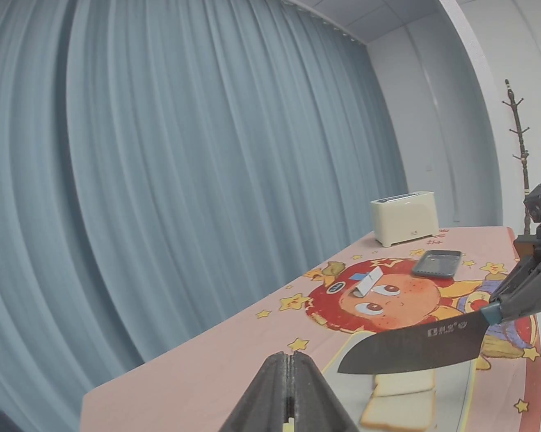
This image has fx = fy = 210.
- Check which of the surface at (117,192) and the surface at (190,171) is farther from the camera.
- the surface at (190,171)
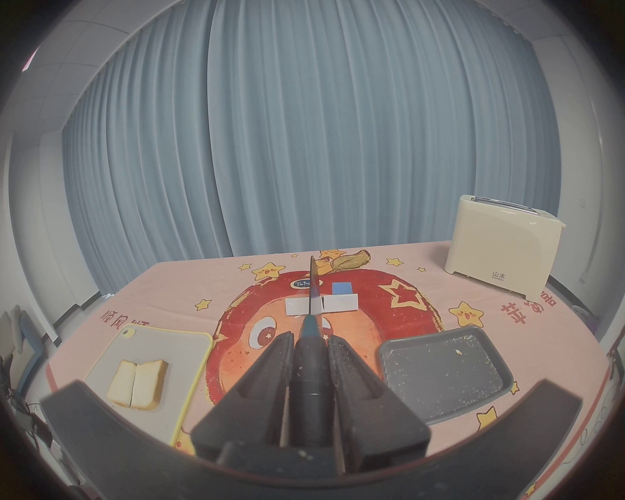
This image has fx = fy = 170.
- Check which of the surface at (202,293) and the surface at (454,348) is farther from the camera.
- the surface at (202,293)
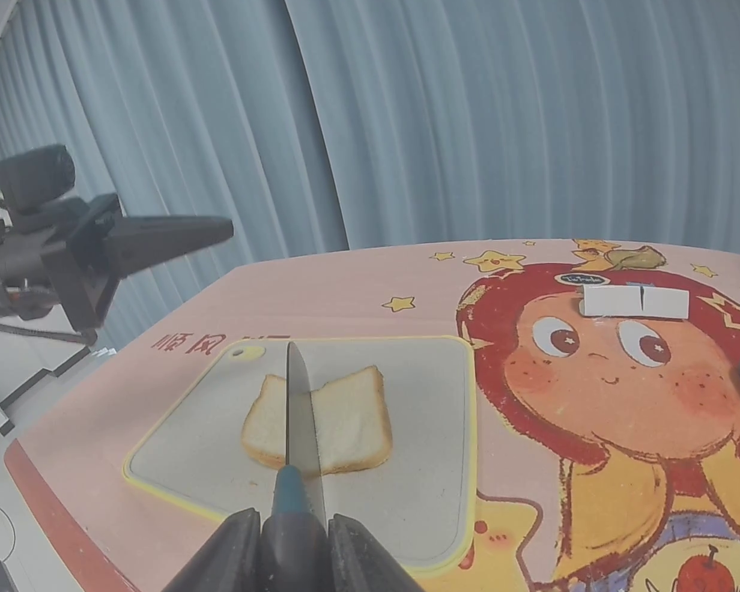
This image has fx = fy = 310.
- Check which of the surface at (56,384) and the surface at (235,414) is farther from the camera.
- the surface at (56,384)
